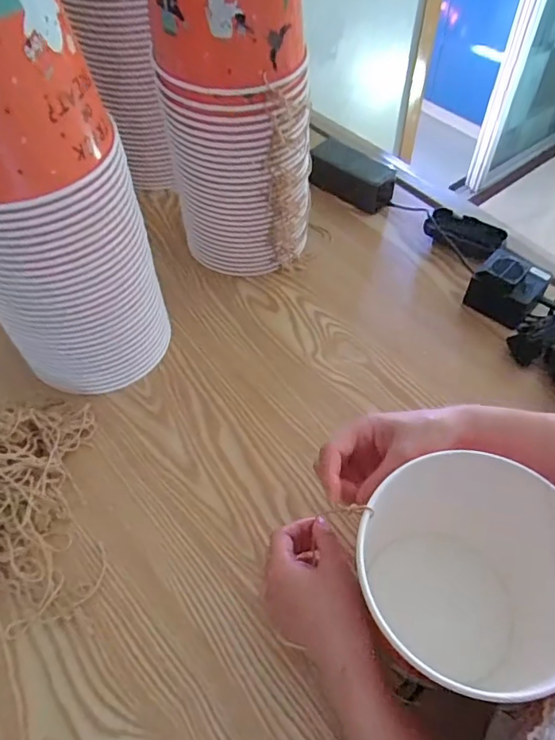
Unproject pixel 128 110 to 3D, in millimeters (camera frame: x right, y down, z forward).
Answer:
(-212, -366, 795)

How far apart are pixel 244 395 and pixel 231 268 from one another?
195mm

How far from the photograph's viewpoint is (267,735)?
367 mm

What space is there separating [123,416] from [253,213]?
283mm

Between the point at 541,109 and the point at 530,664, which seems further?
the point at 541,109

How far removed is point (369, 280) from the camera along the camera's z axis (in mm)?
696

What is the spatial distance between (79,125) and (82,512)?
1.076 ft

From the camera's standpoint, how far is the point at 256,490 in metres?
0.498

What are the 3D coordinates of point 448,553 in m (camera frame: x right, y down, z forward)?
(0.160, 0.174, 0.445)

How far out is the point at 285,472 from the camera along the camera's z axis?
509 millimetres

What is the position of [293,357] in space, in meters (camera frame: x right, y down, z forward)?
(0.022, -0.008, 0.608)

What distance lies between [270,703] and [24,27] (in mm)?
504

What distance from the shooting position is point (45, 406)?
564mm

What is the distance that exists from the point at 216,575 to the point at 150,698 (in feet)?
0.352

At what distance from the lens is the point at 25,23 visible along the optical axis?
35.0 cm

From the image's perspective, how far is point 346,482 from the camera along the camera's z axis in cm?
39.3

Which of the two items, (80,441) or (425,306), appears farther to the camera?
(425,306)

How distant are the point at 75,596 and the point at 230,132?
0.474m

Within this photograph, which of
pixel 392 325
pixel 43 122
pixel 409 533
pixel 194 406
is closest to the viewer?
pixel 43 122

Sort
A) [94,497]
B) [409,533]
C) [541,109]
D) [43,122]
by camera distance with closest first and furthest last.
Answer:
[43,122] < [409,533] < [94,497] < [541,109]

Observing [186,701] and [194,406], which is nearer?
[186,701]

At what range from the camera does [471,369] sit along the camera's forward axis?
0.589 meters

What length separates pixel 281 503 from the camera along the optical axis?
48.6cm
